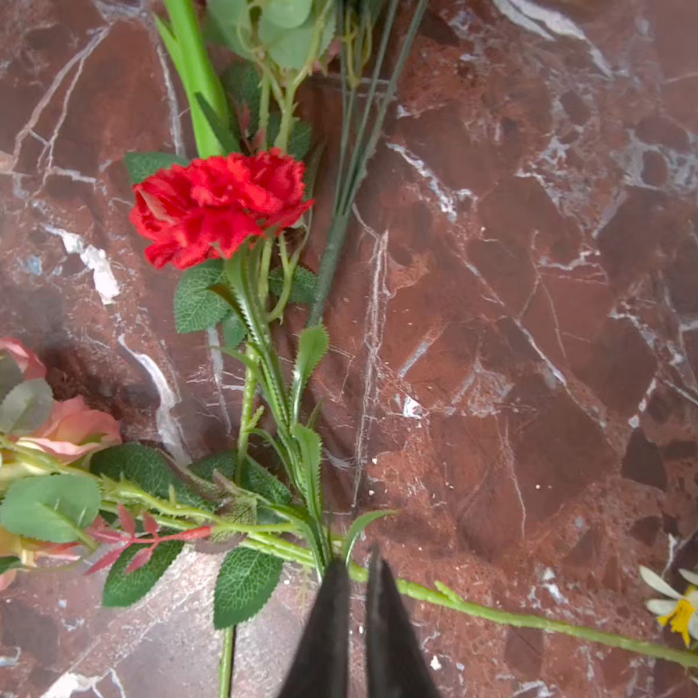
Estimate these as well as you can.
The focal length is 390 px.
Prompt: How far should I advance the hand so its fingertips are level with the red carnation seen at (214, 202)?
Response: 3.1 in

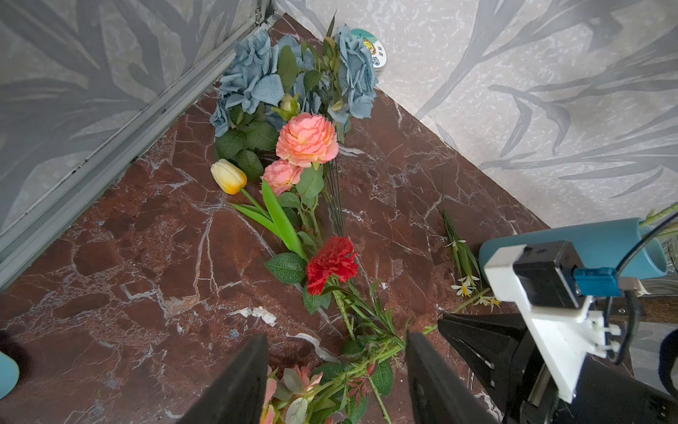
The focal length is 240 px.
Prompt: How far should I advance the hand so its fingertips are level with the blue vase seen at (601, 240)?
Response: 8.3 in

